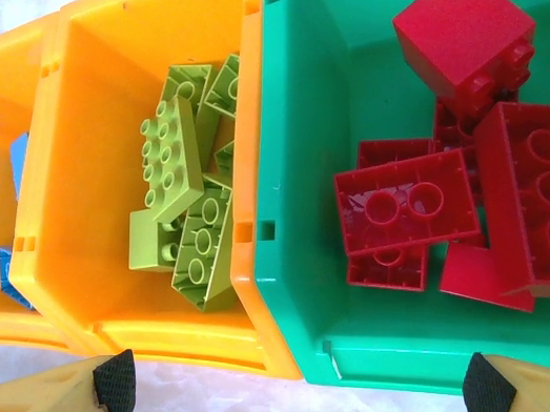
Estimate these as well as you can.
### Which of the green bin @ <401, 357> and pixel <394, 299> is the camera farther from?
pixel <394, 299>

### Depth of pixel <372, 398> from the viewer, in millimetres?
185 mm

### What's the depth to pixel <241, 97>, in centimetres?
15.7 cm

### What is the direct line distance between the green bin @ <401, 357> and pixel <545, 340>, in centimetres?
4.8 cm

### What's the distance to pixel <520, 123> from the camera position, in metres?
0.142 m

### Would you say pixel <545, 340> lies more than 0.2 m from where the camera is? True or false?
false

